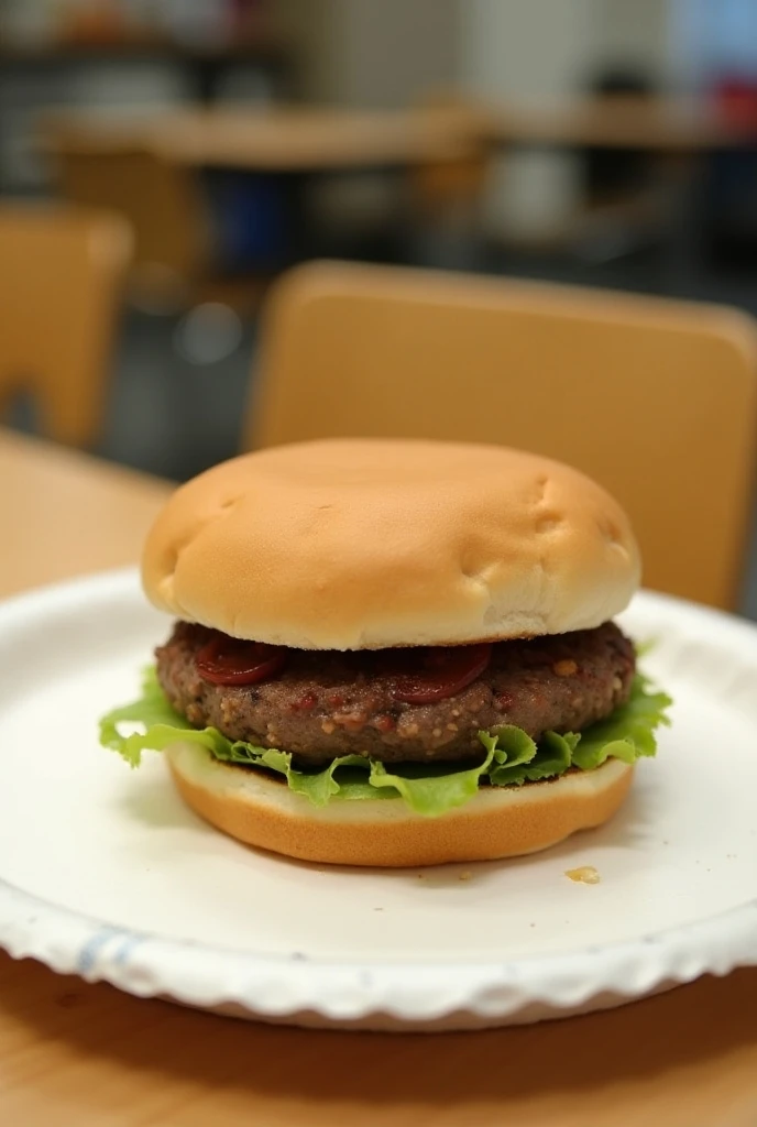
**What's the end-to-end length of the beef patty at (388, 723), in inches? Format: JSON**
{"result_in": 3.8}

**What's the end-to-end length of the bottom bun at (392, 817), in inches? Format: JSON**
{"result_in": 3.5}

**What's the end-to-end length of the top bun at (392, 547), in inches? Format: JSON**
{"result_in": 4.0}

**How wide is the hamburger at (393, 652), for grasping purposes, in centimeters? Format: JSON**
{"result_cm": 10.6}

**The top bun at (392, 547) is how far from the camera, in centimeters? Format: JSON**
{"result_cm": 40.5}

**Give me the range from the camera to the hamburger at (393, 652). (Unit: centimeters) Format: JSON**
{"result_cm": 42.4}

